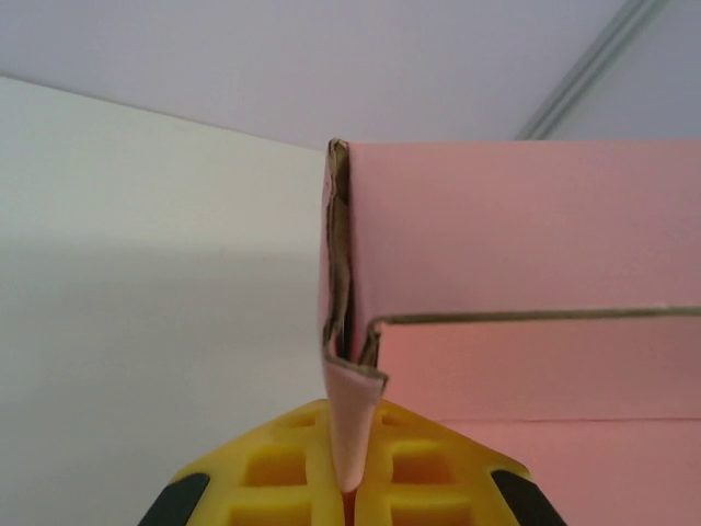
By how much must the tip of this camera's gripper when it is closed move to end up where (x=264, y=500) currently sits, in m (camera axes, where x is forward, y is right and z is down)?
(-0.035, -0.013, -0.002)

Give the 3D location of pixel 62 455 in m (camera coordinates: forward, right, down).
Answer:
(0.235, -0.157, 0.106)

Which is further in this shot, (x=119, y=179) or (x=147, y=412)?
(x=119, y=179)

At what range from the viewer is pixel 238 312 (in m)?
0.365

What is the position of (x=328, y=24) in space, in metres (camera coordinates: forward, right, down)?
(0.488, -0.021, -0.272)

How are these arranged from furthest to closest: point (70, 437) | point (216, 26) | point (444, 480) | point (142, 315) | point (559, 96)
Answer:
1. point (559, 96)
2. point (216, 26)
3. point (142, 315)
4. point (70, 437)
5. point (444, 480)

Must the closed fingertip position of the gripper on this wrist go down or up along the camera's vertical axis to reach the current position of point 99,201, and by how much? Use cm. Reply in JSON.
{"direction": "up", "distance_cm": 8.9}

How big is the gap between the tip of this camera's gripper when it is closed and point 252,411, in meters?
0.238

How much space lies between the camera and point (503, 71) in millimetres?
635

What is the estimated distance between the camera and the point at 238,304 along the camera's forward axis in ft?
1.218

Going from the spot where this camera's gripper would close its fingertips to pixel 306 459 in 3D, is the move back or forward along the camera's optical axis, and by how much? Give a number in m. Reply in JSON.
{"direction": "back", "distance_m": 0.024}

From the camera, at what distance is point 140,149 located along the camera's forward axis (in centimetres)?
44.9

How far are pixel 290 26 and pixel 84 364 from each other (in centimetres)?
39.8

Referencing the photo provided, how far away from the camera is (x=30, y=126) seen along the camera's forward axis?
391 millimetres

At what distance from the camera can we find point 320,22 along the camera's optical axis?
0.483 meters

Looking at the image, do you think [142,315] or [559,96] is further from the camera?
[559,96]

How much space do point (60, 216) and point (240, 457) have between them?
356 mm

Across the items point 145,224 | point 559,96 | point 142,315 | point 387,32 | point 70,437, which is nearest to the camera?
point 70,437

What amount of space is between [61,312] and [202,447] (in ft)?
0.437

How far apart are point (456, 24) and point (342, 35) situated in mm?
155

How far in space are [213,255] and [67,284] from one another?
12.1 cm

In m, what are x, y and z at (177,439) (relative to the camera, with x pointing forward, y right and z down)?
(0.270, -0.107, 0.112)

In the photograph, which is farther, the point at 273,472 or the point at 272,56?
the point at 272,56

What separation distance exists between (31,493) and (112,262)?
6.72 inches

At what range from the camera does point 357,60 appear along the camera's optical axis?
53.8cm

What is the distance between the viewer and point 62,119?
41.8cm

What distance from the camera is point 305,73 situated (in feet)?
1.726
